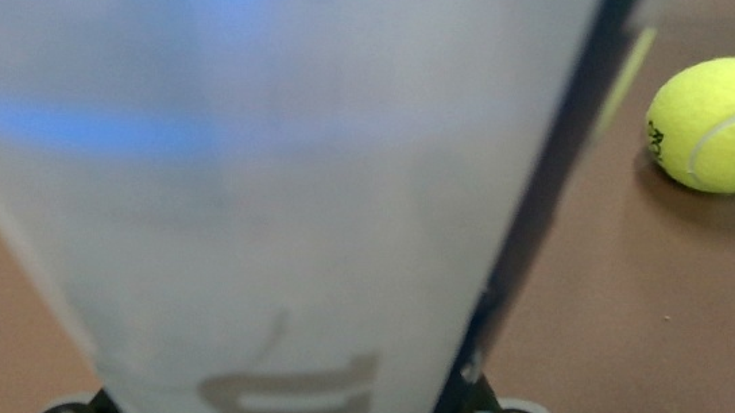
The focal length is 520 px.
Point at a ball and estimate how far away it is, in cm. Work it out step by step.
Location: (706, 120)
Endpoints: (706, 62), (706, 190)
Size in the image = 190 - 62 = 128 px
Actual size ~ 6.5 cm
Depth = focal length * actual size / size in the image = 520 * 6.5 / 128 = 26.4 cm
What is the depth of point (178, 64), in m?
0.072
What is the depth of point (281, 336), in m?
0.070
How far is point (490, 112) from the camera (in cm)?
9.7
